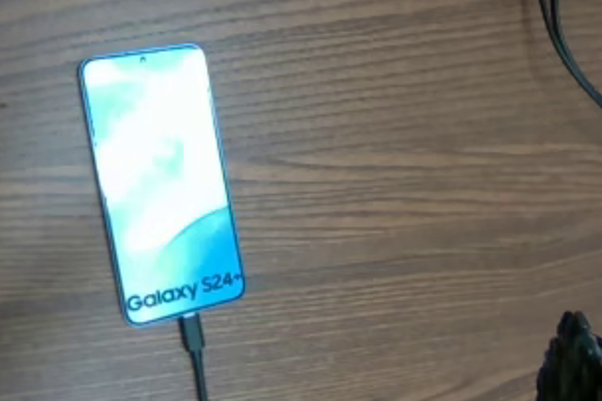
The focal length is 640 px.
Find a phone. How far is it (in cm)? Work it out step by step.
Pixel: (149, 87)
Endpoints: (139, 52), (185, 312)
Size in pixels = sqrt((185 - 139)^2 + (312 - 52)^2) = 264 px
Physical size ≈ 15.6 cm
Depth = focal length * physical size / size in pixels = 640 * 15.6 / 264 = 37.8 cm
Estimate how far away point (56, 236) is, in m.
0.366
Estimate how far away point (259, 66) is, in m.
0.415
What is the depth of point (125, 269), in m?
0.370
